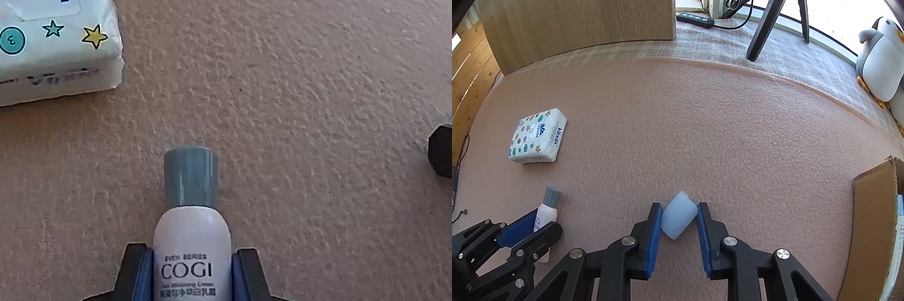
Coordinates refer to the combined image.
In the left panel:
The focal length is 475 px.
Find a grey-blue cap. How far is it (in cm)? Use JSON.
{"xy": [192, 178], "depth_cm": 12.5}
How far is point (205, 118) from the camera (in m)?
0.155
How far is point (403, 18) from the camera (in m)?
0.195
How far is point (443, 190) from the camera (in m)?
0.160
